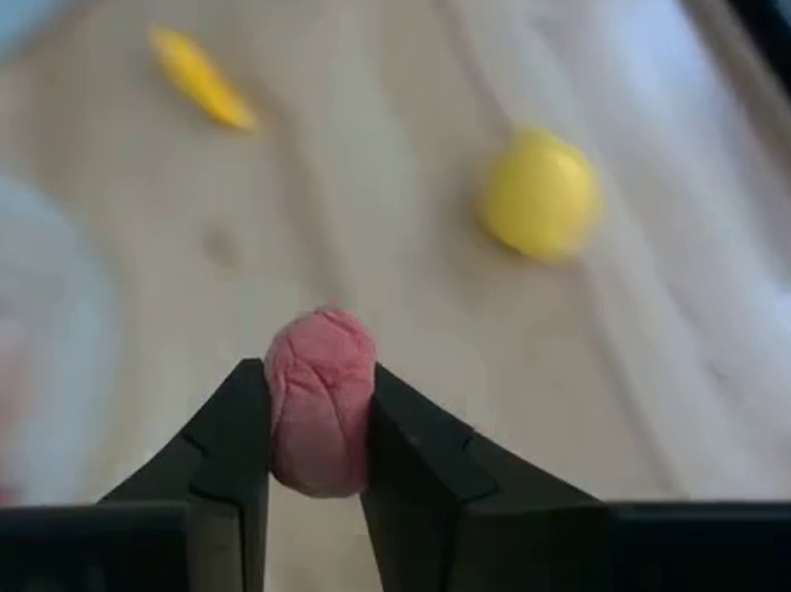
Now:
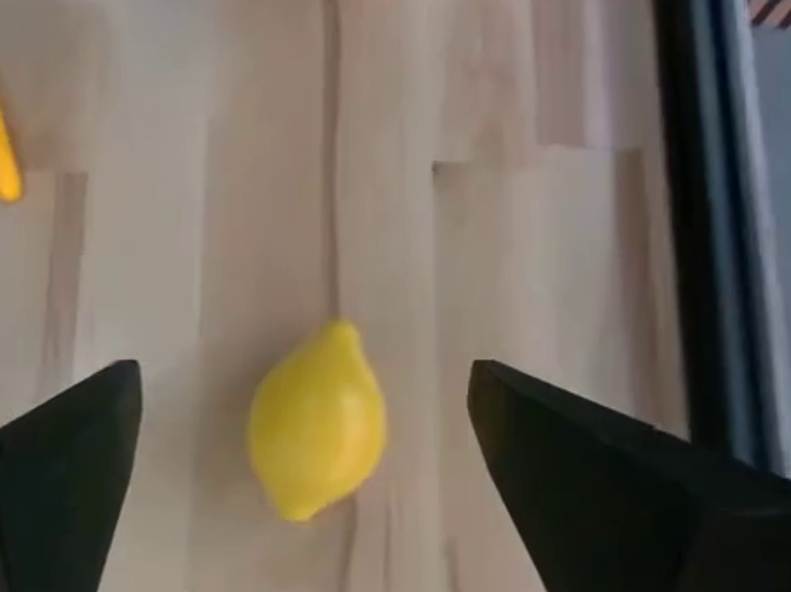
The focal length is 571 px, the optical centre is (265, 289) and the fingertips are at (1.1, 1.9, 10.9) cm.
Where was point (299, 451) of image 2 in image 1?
[536, 191]
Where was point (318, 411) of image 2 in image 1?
[540, 167]
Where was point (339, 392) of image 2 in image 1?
[553, 155]
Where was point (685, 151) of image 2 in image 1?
out of view
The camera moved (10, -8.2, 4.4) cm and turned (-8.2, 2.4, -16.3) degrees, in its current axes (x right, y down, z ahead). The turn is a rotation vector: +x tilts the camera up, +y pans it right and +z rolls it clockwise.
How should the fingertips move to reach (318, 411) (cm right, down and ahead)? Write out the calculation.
Same point in image 1: (540, 167)
Lens distortion: small
Without the rotation = (540, 167) rotated by (8.2, -2.4, 16.3) degrees = (554, 164)
Parallax in y = 164 − 411 = -247 px
Pixels from centre = 164 − 289 = -125 px
Depth = (focal length × move down − pixels from centre × move ahead) ÷ parallax = (571 × (-8.2) − (-125) × 4.4) ÷ (-247) = (-4682.2 − (-550)) ÷ (-247) = -4132.2 ÷ (-247) = 16.7 cm
Right of the camera = (x − centre x) × depth ÷ focal length = (318 − 265) × 16.7 ÷ 571 = 1.6 cm
Down from the camera = (y − centre y) × depth ÷ focal length = (411 − 289) × 16.7 ÷ 571 = 3.6 cm
From the fingertips = (right, down, depth) − fingertips = (1.6, 3.6, 16.7) − (1.1, 1.9, 10.9) = (0.5, 1.7, 5.8) cm
Between the fingers? no
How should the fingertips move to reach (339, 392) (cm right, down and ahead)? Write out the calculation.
Same point in image 1: (553, 155)
Lens distortion: small
Without the rotation = (553, 155) rotated by (8.2, -2.4, 16.3) degrees = (571, 156)
Parallax in y = 156 − 392 = -236 px
Pixels from centre = 156 − 289 = -133 px
Depth = (focal length × move down − pixels from centre × move ahead) ÷ parallax = (571 × (-8.2) − (-133) × 4.4) ÷ (-236) = (-4682.2 − (-585.2)) ÷ (-236) = -4097 ÷ (-236) = 17.4 cm
Right of the camera = (x − centre x) × depth ÷ focal length = (339 − 265) × 17.4 ÷ 571 = 2.3 cm
Down from the camera = (y − centre y) × depth ÷ focal length = (392 − 289) × 17.4 ÷ 571 = 3.1 cm
From the fingertips = (right, down, depth) − fingertips = (2.3, 3.1, 17.4) − (1.1, 1.9, 10.9) = (1.2, 1.2, 6.5) cm
Between the fingers? no
